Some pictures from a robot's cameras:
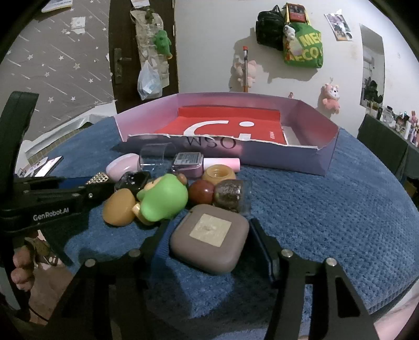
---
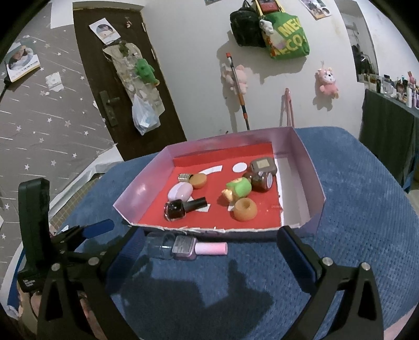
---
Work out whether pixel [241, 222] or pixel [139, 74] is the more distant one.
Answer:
pixel [139, 74]
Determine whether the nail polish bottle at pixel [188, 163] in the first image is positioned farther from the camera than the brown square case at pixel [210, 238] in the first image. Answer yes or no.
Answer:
yes
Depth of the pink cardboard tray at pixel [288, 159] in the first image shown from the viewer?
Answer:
roughly 17.3 centimeters
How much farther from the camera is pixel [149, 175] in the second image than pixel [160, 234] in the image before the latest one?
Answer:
24.7 centimeters
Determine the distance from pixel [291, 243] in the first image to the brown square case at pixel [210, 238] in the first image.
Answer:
roughly 6.6 centimeters
